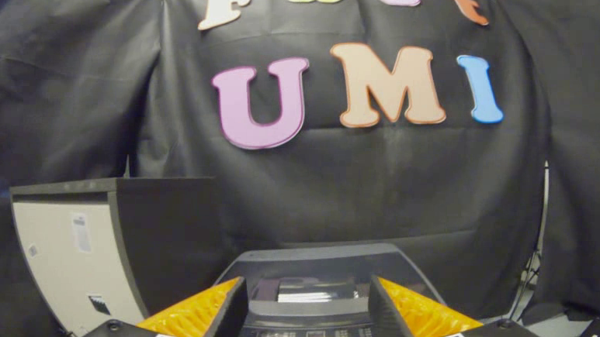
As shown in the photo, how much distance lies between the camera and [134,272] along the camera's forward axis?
222 millimetres

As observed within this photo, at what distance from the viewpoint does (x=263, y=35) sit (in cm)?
72.5

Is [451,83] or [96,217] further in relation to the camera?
[451,83]

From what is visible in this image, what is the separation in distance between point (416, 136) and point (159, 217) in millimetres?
680

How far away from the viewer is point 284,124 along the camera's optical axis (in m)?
0.71

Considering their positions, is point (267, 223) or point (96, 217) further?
point (267, 223)

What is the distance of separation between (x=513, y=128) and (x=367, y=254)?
2.501 ft

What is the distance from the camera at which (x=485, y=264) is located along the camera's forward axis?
26.07 inches

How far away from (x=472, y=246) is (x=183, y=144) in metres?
1.01

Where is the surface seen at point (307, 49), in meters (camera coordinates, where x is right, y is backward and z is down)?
(0.019, -0.714, -0.429)

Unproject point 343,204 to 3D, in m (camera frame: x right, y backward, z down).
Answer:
(0.122, -0.703, 0.117)

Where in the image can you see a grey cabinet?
[76,250]

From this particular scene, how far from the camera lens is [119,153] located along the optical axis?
64.2cm

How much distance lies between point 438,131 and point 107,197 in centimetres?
80.0

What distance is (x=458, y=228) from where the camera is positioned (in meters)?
0.67

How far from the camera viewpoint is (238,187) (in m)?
0.72

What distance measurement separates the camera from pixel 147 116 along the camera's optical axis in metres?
0.71
